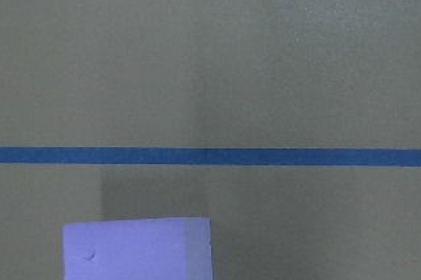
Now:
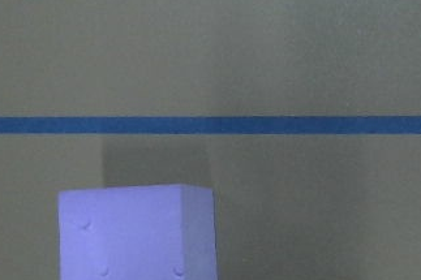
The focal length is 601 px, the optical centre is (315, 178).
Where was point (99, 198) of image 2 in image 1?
[105, 230]
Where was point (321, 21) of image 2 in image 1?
[315, 58]
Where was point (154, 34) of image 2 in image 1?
[153, 68]
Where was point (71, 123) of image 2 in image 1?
[71, 153]
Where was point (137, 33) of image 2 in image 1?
[137, 67]
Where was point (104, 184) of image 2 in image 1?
[104, 214]
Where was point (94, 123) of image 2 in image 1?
[94, 153]
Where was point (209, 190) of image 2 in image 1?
[207, 220]
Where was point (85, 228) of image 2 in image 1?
[90, 259]
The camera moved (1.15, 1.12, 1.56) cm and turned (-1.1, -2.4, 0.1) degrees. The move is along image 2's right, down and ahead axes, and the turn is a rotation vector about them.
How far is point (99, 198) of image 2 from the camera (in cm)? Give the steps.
Match in image 1: (105, 230)
Lens distortion: small
Without the rotation = (105, 230) rotated by (1.1, 2.4, -0.1) degrees = (133, 218)
Disparity in x = 133 - 99 = 34 px
Pixels from centre = 133 - 315 = -182 px
Depth = (focal length * move right - pixels from centre * move ahead) / disparity = (601 * 1.15 - (-182) * 1.56) / 34 = (691.15 - (-283.92)) / 34 = 975.07 / 34 = 28.7 cm
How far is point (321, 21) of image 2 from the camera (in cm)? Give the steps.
Match in image 1: (315, 58)
Lens distortion: small
Without the rotation = (315, 58) rotated by (1.1, 2.4, -0.1) degrees = (340, 46)
Disparity in y = 46 - 21 = 25 px
Pixels from centre = 46 - 178 = -132 px
Depth = (focal length * move down - pixels from centre * move ahead) / disparity = (601 * 1.12 - (-132) * 1.56) / 25 = (673.12 - (-205.92)) / 25 = 879.04 / 25 = 35.2 cm
